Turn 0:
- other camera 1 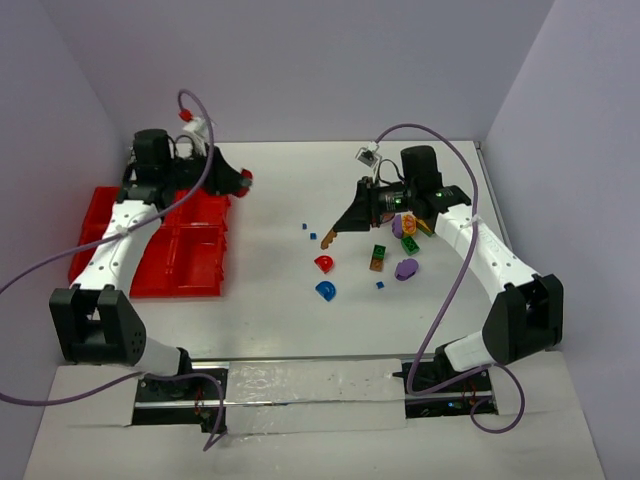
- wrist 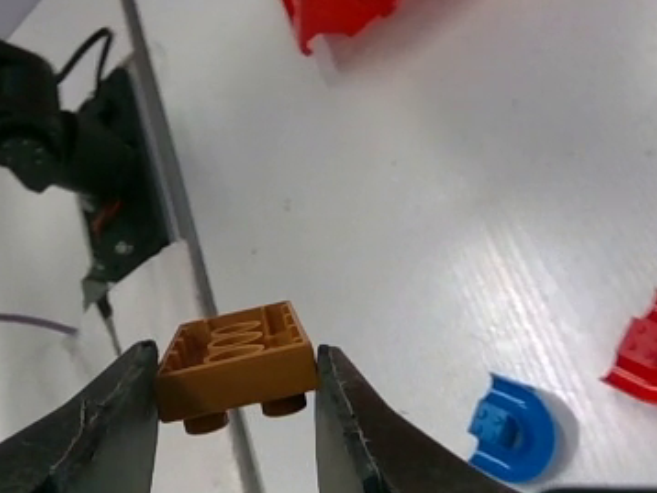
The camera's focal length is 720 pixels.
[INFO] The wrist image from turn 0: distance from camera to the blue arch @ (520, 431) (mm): 344
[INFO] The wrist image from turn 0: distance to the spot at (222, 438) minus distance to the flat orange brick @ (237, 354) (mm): 318
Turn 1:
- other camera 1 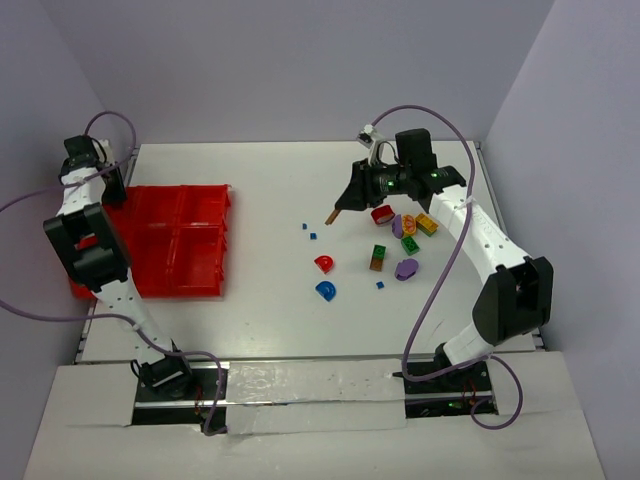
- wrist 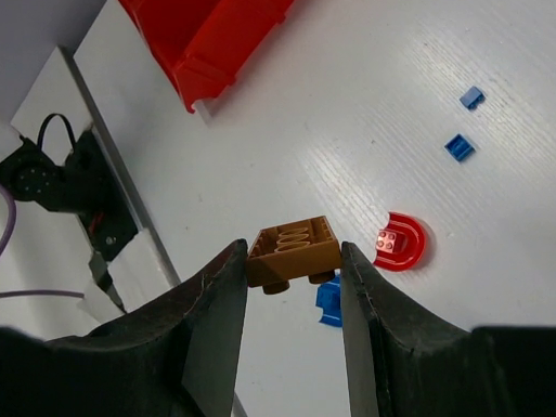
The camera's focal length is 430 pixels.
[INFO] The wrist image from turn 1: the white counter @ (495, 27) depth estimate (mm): 326
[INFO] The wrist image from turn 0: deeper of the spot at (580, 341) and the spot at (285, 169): spot at (285, 169)
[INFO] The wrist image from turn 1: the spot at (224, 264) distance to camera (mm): 118
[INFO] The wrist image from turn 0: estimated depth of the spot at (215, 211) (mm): 533
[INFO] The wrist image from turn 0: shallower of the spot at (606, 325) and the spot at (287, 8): spot at (606, 325)
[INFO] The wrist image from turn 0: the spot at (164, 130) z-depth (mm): 597
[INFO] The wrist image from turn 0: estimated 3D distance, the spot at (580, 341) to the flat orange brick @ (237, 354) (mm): 246
